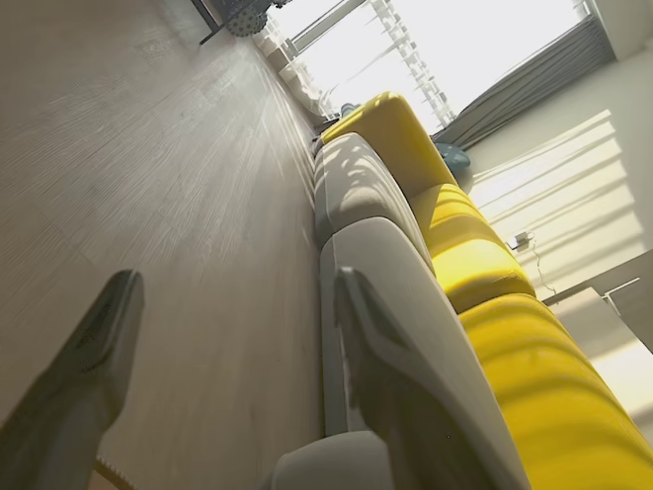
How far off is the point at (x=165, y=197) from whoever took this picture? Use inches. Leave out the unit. 42.7
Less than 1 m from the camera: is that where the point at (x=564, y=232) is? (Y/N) N
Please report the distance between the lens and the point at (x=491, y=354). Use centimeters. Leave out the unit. 175.7
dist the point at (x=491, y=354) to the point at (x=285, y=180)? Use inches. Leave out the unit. 41.6
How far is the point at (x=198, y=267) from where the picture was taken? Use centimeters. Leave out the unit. 105.2
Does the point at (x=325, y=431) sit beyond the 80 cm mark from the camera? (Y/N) Y
